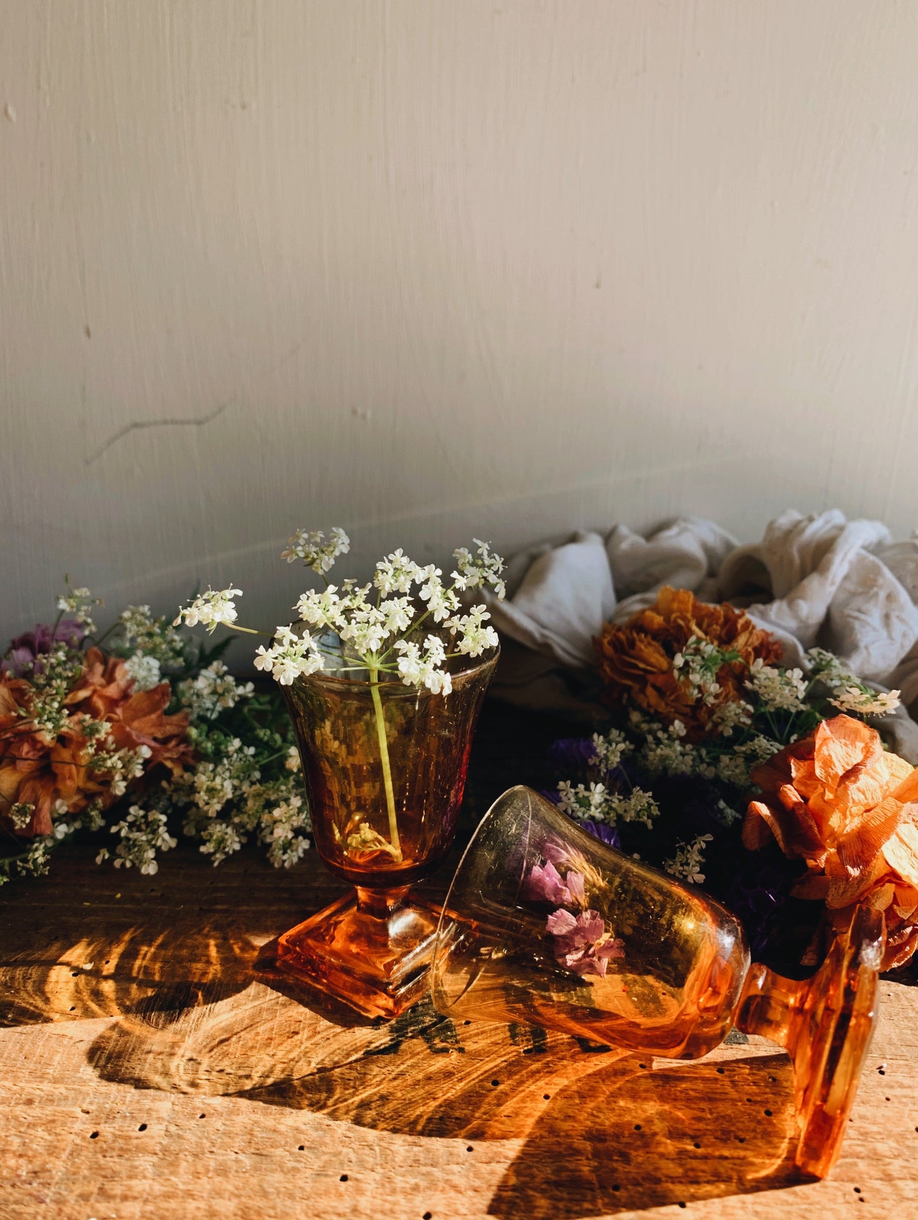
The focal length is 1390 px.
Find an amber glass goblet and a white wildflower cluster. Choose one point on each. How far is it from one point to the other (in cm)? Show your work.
Amber glass goblet: pixel (643, 963), depth ≈ 35.5 cm
White wildflower cluster: pixel (392, 621), depth ≈ 37.3 cm
Offset in the image plane ≈ 10.9 cm
Depth offset = 37.3 - 35.5 = 1.8 cm
Total distance = √(offset in the image plane² + depth offset²) = √(10.9² + 1.8²) = 11.0 cm
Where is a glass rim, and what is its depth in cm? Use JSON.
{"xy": [396, 681], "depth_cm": 37.8}
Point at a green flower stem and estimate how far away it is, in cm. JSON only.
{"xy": [385, 761], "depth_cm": 38.2}
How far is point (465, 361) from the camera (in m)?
0.558
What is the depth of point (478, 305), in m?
0.551
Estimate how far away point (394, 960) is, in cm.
40.3
